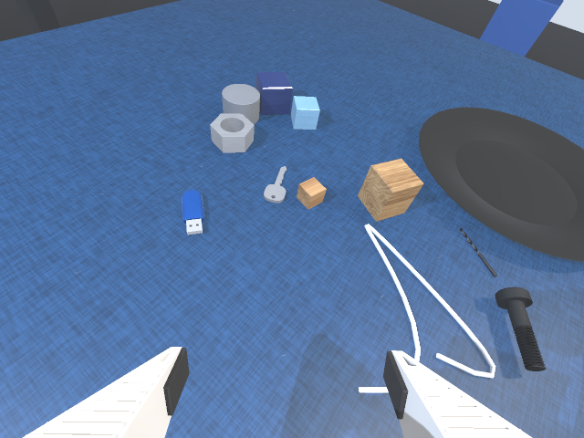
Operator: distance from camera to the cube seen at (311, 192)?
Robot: About 27.0 centimeters.
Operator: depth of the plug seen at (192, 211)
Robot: About 25.5 centimeters.
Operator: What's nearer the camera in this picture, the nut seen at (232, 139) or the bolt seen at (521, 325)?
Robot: The bolt.
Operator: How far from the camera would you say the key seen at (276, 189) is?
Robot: About 28.8 centimeters.
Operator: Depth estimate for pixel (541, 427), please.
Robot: About 19.5 centimeters.
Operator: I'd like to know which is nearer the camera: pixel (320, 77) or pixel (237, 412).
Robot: Pixel (237, 412).
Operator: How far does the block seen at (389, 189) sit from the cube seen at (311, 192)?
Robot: About 6.6 centimeters.
